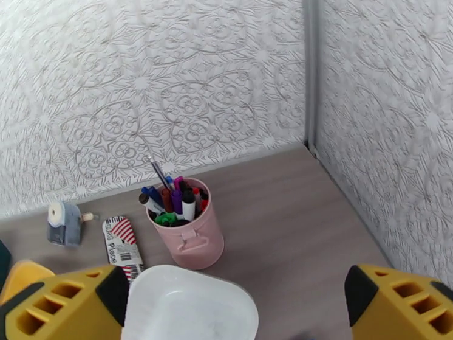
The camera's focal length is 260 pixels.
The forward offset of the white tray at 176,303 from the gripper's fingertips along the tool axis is 12.2 centimeters.
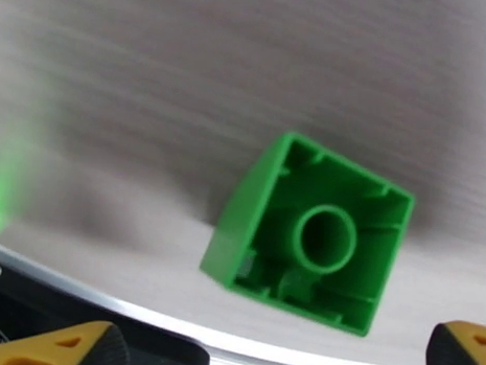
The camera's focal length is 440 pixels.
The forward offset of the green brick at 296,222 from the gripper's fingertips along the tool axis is 0.8 centimeters.
